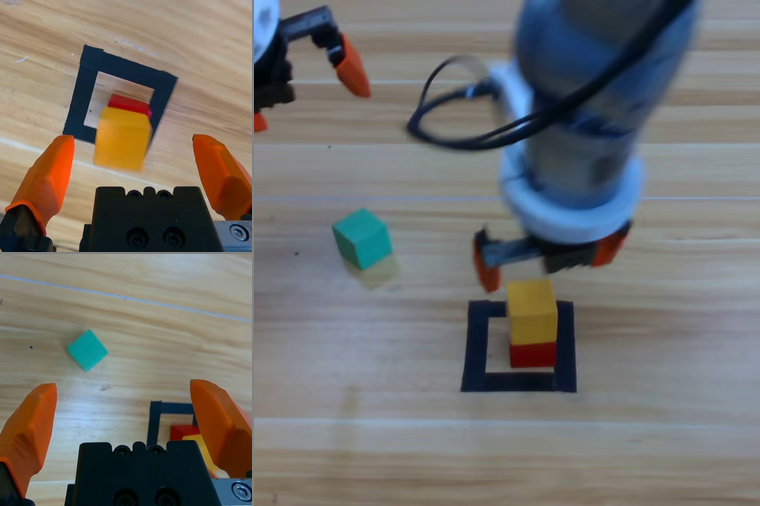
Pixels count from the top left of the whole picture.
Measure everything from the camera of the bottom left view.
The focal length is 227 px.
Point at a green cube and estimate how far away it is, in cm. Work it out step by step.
Position in the image: (86, 349)
Edges: (77, 338), (97, 362)
Size in pixels = sqrt((97 - 77)^2 + (362 - 338)^2) = 31 px
Physical size ≈ 4.0 cm
Distance = focal length * physical size / size in pixels = 227 * 4.0 / 31 = 29.3 cm
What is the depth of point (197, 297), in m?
0.373
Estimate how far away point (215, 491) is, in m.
0.062
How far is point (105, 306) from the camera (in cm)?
33.7
